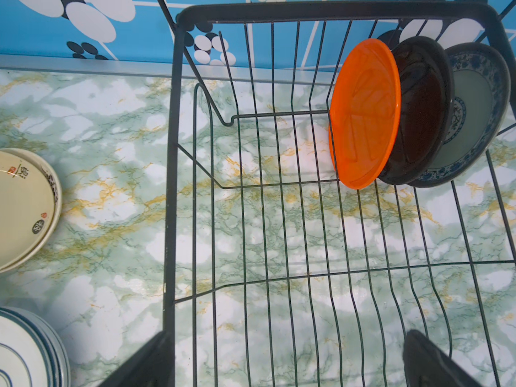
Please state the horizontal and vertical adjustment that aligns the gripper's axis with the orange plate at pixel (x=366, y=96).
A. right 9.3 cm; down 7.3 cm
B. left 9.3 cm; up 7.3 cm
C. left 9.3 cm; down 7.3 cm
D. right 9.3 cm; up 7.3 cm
D.
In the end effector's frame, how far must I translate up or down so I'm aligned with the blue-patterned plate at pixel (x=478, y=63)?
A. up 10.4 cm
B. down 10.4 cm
A.
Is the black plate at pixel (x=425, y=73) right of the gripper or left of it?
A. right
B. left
A.
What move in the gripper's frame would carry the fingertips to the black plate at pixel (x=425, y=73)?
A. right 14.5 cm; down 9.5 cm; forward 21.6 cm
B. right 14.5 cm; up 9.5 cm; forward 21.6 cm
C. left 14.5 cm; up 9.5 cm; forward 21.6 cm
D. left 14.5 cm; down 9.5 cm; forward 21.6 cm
B.
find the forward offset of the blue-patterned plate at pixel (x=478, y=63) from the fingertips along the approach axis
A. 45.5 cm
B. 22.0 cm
B.
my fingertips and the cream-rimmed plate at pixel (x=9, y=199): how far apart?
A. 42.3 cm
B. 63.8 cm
A.
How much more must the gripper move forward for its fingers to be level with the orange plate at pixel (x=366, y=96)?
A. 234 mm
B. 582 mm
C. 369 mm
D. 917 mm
A.
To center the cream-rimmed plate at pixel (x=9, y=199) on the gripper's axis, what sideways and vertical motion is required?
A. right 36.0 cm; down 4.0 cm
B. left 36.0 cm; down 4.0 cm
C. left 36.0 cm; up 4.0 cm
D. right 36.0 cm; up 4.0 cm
B.
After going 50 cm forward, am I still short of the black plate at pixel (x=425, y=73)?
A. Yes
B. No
B.
